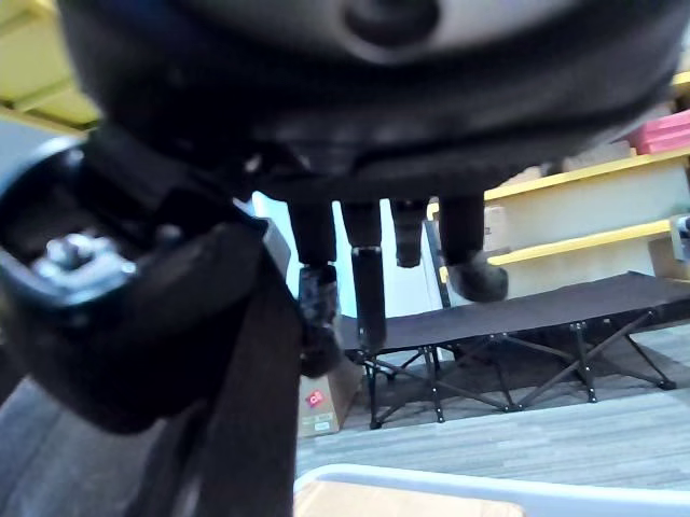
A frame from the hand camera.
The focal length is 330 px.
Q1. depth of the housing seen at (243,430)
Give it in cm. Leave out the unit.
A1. 7

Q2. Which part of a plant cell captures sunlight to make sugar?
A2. The chloroplast

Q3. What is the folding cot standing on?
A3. The folding cot is standing on the grey floor.

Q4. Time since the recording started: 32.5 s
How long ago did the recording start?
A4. The recording started 32.5 seconds ago.

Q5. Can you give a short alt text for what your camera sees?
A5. A dark robotic hand hangs in front of a room with a folding cot and yellow-edged shelves.

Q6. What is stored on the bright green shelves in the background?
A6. The shelves are edged in yellow, not green; they hold boxes.

